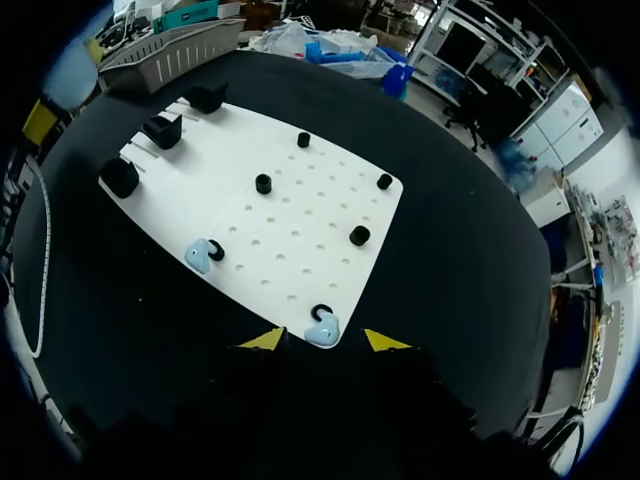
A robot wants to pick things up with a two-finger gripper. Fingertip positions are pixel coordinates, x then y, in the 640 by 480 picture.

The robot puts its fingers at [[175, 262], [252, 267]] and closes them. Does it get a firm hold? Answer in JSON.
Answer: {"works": true}

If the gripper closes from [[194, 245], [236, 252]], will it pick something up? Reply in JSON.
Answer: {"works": true}

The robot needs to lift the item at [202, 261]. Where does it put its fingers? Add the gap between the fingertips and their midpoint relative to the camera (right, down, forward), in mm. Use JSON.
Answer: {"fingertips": [[203, 295], [219, 227]], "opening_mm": 46, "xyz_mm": [-72, 6, 119]}

